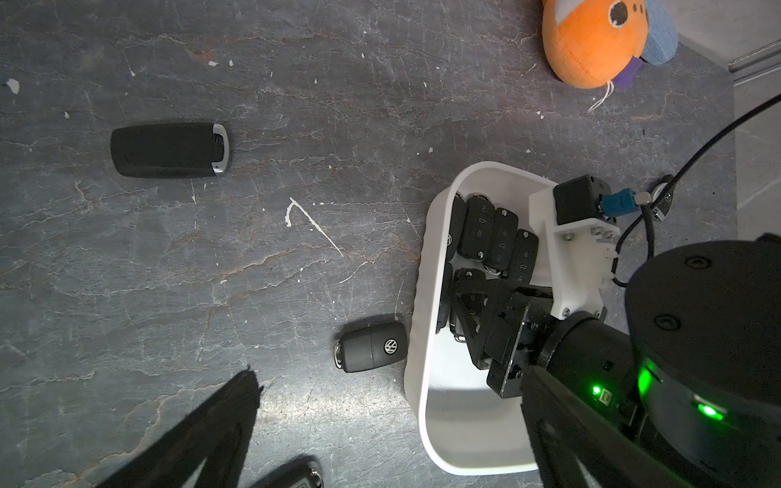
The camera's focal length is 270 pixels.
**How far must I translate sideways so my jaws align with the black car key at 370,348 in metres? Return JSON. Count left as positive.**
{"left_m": 0.02}

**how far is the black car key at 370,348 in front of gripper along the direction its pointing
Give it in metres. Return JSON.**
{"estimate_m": 0.11}

